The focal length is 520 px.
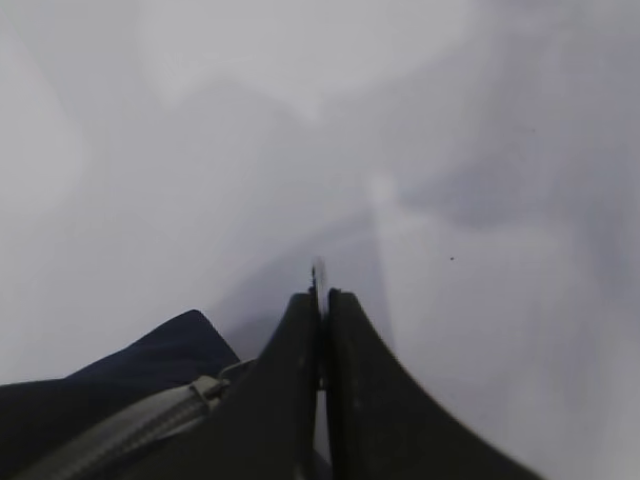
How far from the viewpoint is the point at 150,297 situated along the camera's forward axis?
0.285 meters

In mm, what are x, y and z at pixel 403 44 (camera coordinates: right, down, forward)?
(43, -101, 264)

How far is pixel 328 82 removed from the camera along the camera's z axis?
27.6cm

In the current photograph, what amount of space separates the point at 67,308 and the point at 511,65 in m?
0.270

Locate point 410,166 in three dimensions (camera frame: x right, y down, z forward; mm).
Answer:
(43, -35, 246)

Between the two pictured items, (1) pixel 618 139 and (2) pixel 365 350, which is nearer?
(2) pixel 365 350

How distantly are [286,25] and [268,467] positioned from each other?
28.1 centimetres

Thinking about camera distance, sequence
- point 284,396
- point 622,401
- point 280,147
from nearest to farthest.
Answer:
point 284,396, point 622,401, point 280,147

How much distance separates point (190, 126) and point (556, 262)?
212 mm

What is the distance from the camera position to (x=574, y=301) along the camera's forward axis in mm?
206

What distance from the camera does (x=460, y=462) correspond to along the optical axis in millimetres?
61

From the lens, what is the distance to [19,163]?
0.345 meters

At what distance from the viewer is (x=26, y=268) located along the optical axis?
0.318 metres

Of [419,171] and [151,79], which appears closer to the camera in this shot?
[419,171]

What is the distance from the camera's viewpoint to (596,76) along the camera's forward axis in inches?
8.76

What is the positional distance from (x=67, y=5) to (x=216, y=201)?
0.219 m

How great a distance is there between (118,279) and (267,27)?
17.0 centimetres

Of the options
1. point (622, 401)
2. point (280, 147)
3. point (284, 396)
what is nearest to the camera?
point (284, 396)

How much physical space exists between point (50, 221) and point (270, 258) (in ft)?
0.508

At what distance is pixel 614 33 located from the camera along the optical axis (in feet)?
0.735

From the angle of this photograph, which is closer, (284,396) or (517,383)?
(284,396)

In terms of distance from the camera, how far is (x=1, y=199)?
0.340 meters

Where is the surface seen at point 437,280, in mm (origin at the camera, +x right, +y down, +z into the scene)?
(52, 18, 228)
